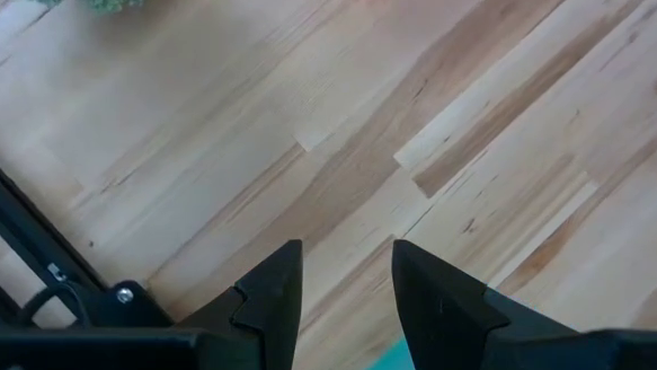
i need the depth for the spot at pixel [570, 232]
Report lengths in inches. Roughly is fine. The spot at pixel [570, 232] is at a depth of 12 in.
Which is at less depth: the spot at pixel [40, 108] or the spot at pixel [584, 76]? Between the spot at pixel [40, 108] and the spot at pixel [584, 76], the one closer to the camera is the spot at pixel [40, 108].
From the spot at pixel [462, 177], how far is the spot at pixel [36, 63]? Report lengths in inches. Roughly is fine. From the spot at pixel [462, 177] to the spot at pixel [36, 63] it is 13 in.
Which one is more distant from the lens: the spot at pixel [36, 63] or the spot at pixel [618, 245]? Out of the spot at pixel [36, 63] and the spot at pixel [618, 245], the one further from the camera is the spot at pixel [618, 245].
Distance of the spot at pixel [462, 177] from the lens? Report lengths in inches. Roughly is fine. Measured from the camera, the spot at pixel [462, 177] is 11 in away.
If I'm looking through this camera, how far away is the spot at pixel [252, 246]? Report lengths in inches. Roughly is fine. The spot at pixel [252, 246] is at a depth of 11 in.
